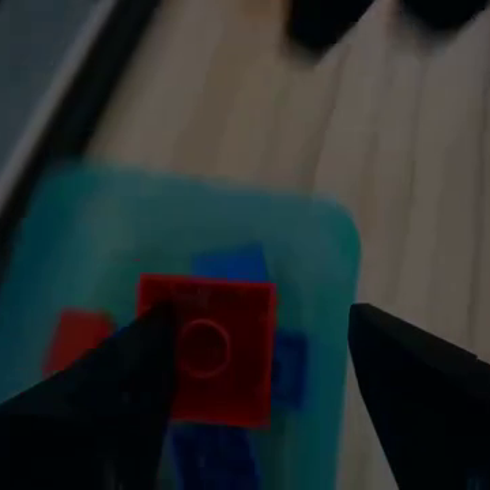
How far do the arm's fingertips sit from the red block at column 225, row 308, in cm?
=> roughly 1.3 cm
